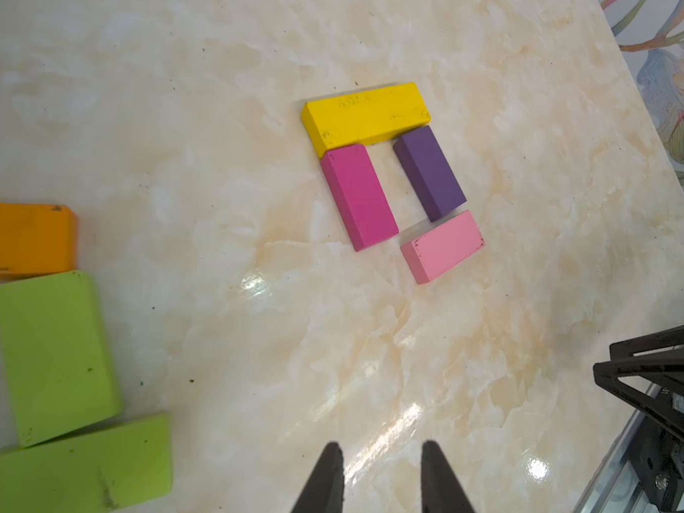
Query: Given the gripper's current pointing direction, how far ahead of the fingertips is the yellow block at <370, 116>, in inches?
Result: That'd be 7 in.
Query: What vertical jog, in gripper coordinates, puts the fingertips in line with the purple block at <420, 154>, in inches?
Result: The gripper should go 2 in up.
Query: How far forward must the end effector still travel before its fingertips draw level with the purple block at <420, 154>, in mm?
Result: 184 mm from the fingertips.
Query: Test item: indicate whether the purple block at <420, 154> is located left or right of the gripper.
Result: The answer is right.
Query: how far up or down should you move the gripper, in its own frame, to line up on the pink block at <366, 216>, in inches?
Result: Move the gripper 1 in up.
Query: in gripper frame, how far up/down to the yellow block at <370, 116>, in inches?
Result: Move the gripper 3 in up.
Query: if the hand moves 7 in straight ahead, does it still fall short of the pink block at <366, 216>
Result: No
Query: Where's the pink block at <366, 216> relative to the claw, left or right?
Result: Should be left.
